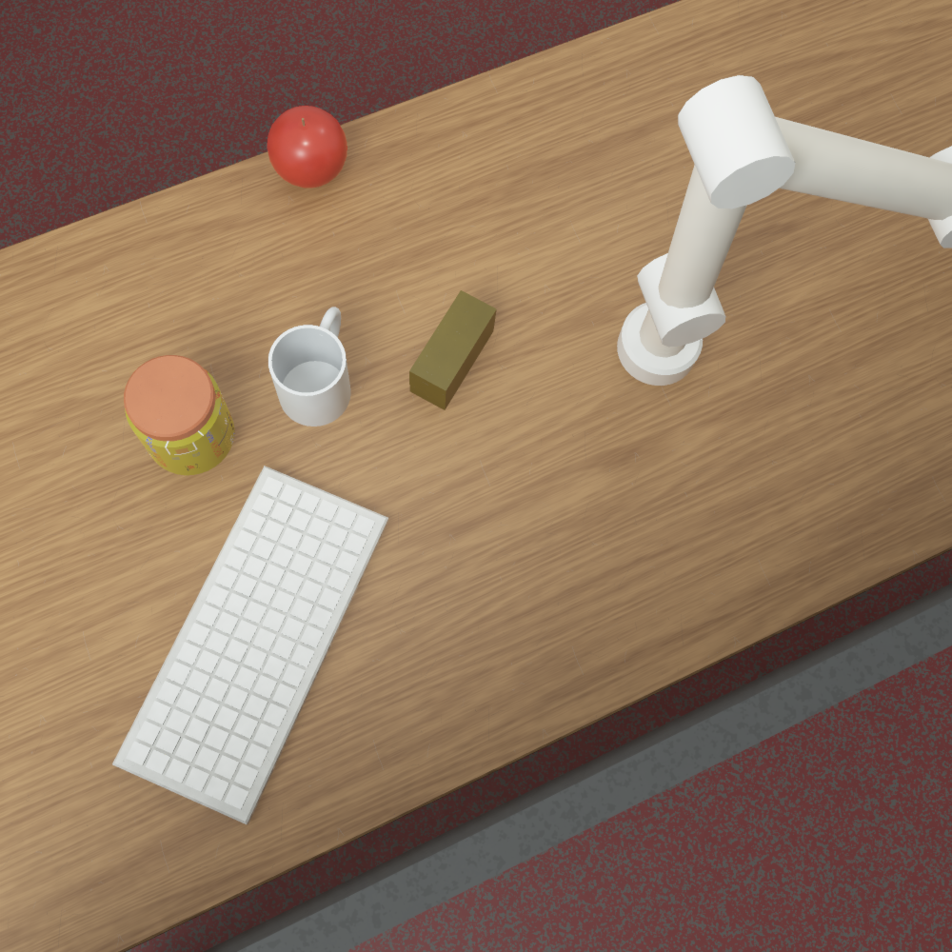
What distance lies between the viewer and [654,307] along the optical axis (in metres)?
1.018

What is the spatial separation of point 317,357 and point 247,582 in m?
0.234

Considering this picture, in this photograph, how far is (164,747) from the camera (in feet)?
3.212

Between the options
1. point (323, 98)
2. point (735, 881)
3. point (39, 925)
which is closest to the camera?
point (39, 925)

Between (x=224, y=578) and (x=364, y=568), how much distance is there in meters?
0.128

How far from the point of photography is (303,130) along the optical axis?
1.111 m

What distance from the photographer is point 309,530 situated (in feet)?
3.430

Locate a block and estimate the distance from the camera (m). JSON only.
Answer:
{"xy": [452, 349], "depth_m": 1.072}

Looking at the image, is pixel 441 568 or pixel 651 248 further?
pixel 651 248

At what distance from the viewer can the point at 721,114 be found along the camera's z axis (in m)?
0.766

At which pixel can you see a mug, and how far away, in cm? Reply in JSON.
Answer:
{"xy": [311, 371], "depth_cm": 110.9}

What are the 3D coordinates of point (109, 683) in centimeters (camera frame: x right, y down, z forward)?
(-33.1, 18.7, 101.0)

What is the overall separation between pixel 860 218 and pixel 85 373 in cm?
82.2

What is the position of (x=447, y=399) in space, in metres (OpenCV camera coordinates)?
(-0.027, -0.075, 1.091)

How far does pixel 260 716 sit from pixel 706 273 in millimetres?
545

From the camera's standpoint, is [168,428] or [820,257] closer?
[168,428]

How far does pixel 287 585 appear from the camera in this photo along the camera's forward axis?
102.9cm

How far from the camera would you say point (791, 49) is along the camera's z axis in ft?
4.139

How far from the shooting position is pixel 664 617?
3.457 feet
